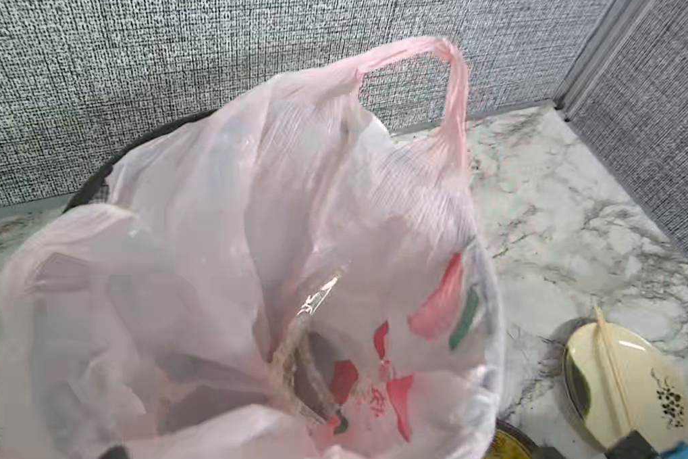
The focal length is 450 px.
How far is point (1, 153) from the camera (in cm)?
49.9
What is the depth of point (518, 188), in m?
0.672
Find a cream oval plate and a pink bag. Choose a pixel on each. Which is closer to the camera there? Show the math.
Cream oval plate: pixel (654, 359), depth ≈ 54.0 cm
Pink bag: pixel (217, 234), depth ≈ 29.6 cm
Depths: 29.6 < 54.0
Answer: pink bag
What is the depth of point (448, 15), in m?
0.608
